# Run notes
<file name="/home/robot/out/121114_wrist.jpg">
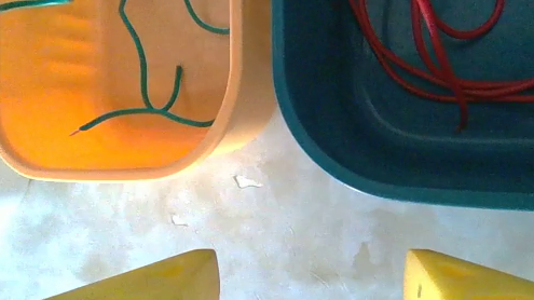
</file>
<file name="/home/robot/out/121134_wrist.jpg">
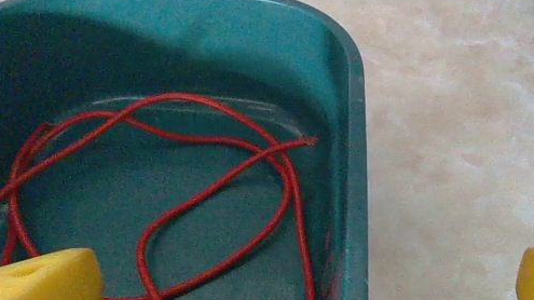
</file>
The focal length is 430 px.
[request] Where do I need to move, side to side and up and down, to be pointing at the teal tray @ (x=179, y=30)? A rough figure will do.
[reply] left 6 cm / up 2 cm
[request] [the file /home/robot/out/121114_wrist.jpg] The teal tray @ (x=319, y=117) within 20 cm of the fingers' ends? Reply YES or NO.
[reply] YES
